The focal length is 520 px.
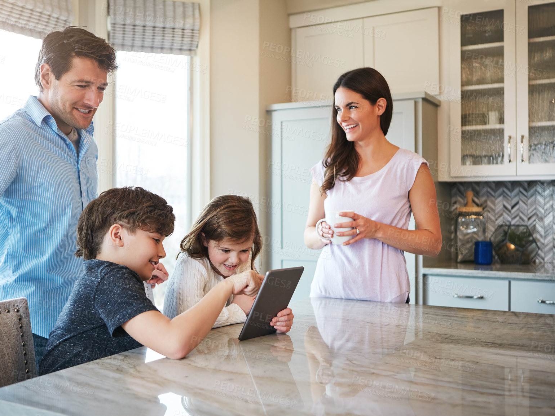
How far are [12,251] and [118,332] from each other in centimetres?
53

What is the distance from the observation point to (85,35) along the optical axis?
144 cm

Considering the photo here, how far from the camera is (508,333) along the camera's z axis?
119 cm

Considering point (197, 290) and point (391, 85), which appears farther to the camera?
point (391, 85)

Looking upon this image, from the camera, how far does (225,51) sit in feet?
10.6

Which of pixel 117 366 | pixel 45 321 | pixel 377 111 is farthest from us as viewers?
pixel 377 111

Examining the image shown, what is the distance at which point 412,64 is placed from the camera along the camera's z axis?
3.27 meters

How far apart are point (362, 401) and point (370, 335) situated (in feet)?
1.35

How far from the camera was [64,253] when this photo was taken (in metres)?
1.43

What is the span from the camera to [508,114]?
3037 millimetres

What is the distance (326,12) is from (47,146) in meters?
2.51

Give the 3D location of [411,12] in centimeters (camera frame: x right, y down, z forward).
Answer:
(84, -122, 326)

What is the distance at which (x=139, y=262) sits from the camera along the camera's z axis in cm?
119

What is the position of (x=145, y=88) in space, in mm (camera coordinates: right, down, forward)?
(-796, -725, 3131)

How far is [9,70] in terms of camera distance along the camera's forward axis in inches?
99.9

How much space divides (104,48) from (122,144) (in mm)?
1621

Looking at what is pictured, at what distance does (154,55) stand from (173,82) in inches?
7.7

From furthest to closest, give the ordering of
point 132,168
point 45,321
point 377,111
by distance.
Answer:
1. point 132,168
2. point 377,111
3. point 45,321

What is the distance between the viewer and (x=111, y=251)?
3.89 ft

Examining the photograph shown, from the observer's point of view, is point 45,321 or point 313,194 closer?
point 45,321

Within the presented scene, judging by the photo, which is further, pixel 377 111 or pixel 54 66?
pixel 377 111

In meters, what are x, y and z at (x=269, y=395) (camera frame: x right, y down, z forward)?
(-0.01, 0.28, 0.79)

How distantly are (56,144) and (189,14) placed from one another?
1.97 m
